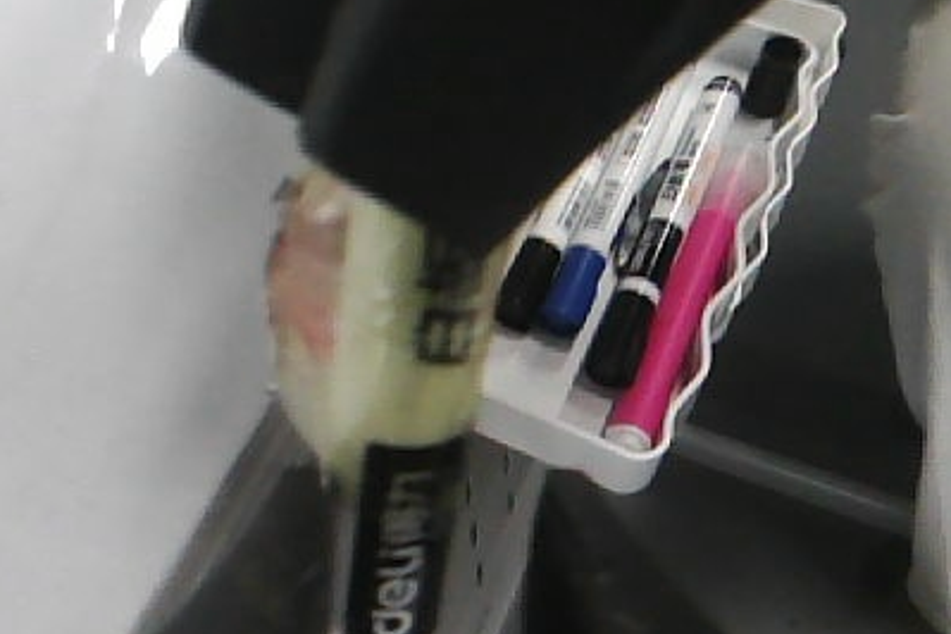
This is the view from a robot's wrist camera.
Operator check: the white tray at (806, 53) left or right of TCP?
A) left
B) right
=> B
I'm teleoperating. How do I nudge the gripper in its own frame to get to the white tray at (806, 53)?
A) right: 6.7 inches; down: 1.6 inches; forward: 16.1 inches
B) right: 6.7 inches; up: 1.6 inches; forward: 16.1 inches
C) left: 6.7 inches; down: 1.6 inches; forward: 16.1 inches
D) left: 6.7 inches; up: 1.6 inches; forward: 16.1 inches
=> A
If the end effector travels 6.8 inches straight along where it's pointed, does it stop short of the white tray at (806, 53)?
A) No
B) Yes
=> B
